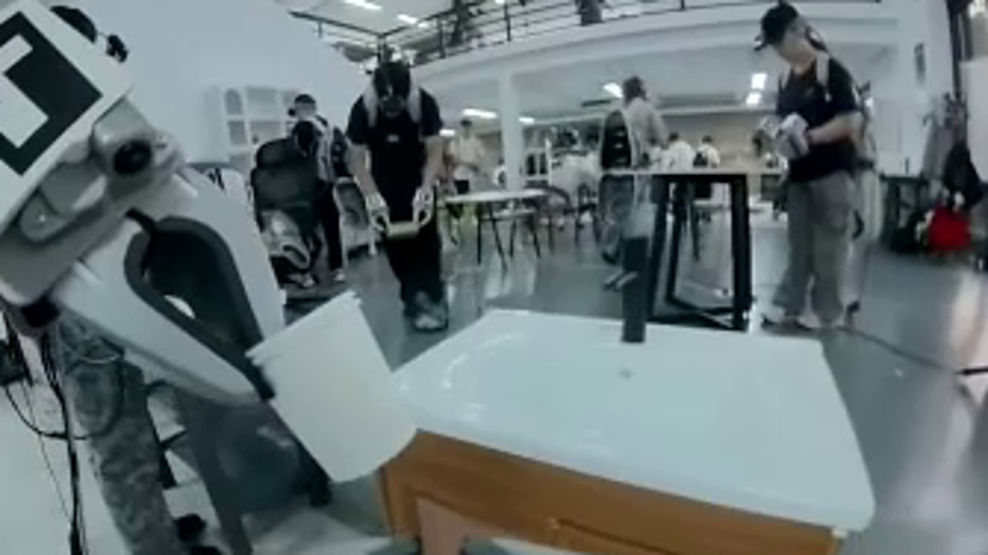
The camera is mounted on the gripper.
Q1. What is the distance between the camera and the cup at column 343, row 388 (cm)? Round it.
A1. 21

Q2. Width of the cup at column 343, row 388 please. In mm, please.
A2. 58

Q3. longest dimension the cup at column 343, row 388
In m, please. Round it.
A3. 0.09

